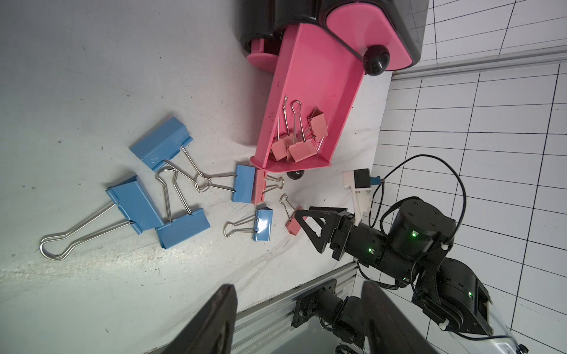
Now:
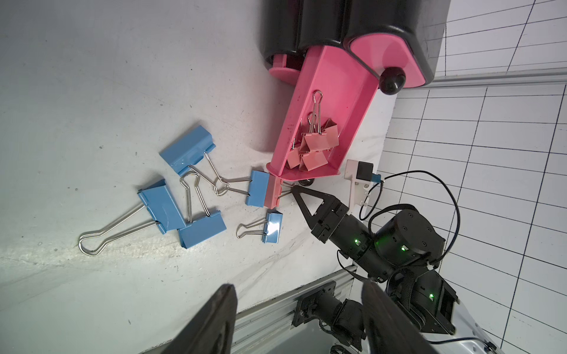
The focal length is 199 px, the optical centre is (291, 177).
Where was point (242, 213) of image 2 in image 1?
[228, 210]
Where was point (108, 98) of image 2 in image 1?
[64, 88]
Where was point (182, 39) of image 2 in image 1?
[147, 25]
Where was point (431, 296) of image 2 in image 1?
moved
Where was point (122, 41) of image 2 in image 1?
[77, 26]
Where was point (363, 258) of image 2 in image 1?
moved
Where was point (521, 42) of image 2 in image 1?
[511, 23]
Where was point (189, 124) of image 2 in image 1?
[162, 116]
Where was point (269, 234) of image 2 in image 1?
[260, 231]
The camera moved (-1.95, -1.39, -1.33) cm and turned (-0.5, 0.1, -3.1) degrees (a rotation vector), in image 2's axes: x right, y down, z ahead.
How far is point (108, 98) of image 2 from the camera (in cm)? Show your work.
Match in image 1: (64, 88)
Lens distortion: small
Without the rotation = (64, 88) rotated by (0.5, -0.1, 3.1) degrees = (67, 73)
Shift in x = 67 − 108 = -41 px
Pixels from centre = 67 − 291 = -224 px
Depth = (focal length × move right − pixels from centre × move ahead) / shift = (199 × (-1.95) − (-224) × (-1.33)) / (-41) = (-388.05 − 297.92) / (-41) = -685.97 / (-41) = 16.7 cm
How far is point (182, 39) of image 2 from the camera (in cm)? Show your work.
Match in image 1: (147, 25)
Lens distortion: small, but non-square pixels can throw off triangulation
Depth by eye ≈ 20.0 cm
